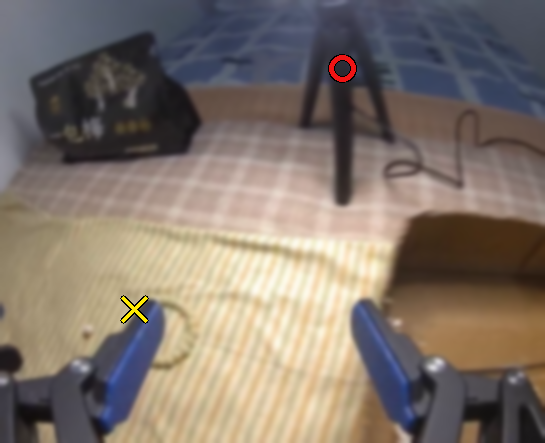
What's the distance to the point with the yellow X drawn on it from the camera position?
roughly 23.3 cm
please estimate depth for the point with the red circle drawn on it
roughly 22.3 cm
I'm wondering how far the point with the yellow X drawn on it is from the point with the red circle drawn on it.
roughly 26.4 cm
